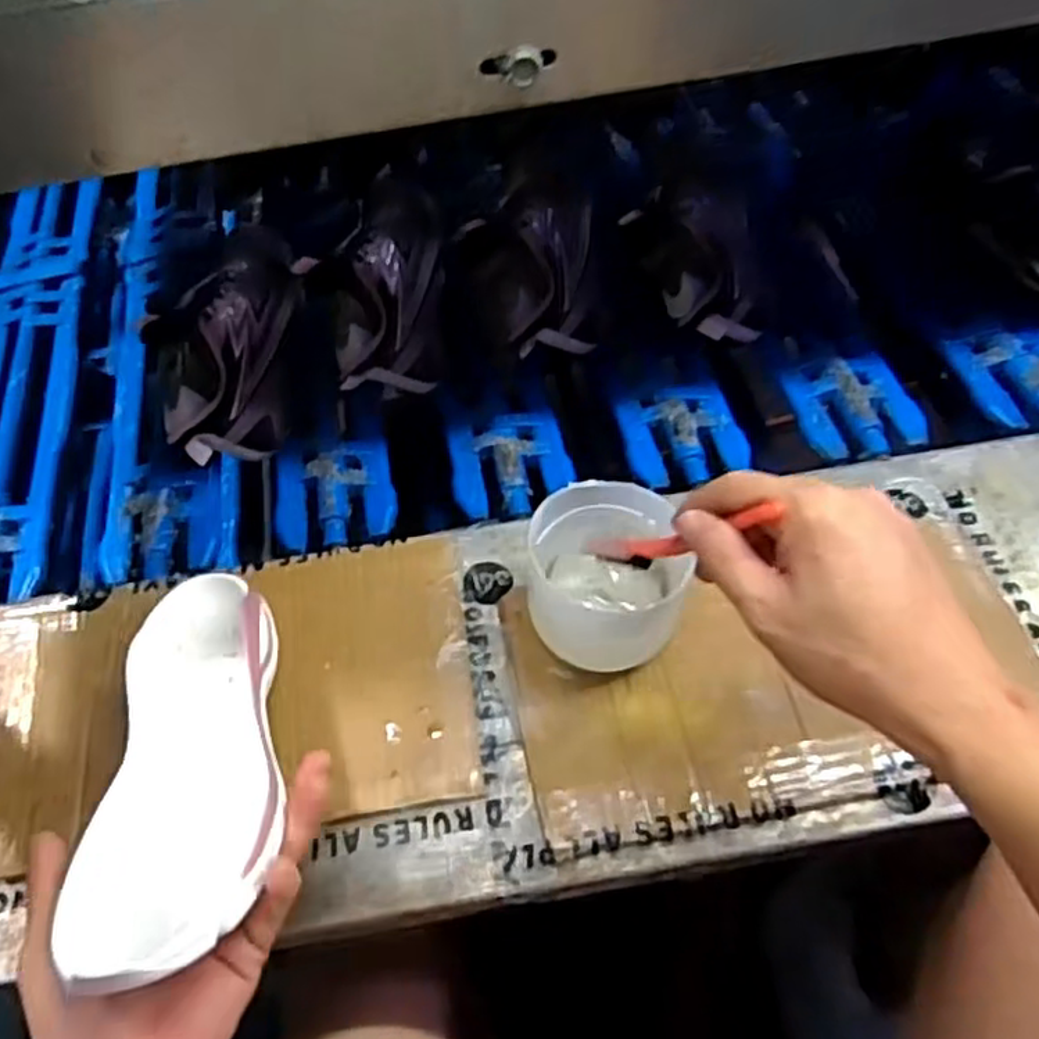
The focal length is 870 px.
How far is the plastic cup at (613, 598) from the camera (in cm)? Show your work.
Edges: (608, 481), (608, 674)
True size ≈ 11.8 cm
Size in pixels = 674 − 481 = 193 px
Depth = focal length × true size ÷ size in pixels = 870 × 11.8 ÷ 193 = 53.2 cm
